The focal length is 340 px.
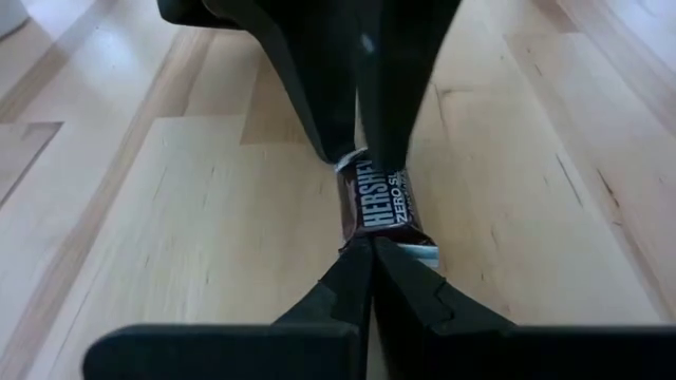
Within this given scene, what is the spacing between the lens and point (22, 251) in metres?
0.092

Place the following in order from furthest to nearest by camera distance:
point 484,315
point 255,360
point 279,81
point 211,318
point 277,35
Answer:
point 279,81, point 277,35, point 211,318, point 484,315, point 255,360

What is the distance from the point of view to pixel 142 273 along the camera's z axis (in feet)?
0.290

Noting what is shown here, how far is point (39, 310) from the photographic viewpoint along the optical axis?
0.083m

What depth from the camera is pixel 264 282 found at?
8.8cm

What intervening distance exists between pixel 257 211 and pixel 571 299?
8.2cm

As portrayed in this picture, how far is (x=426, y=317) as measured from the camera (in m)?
0.061

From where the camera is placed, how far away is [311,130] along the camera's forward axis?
0.374ft

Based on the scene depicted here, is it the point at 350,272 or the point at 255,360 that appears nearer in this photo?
the point at 255,360

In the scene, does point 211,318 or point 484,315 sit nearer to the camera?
point 484,315

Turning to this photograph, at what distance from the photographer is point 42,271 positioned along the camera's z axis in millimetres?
88

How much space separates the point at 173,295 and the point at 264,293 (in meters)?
0.023

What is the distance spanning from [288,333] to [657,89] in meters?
0.147

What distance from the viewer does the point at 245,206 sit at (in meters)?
0.099

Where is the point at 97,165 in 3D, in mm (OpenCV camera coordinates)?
(-78, -9, 109)

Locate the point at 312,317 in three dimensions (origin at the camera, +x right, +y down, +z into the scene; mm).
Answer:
(-5, 21, 59)

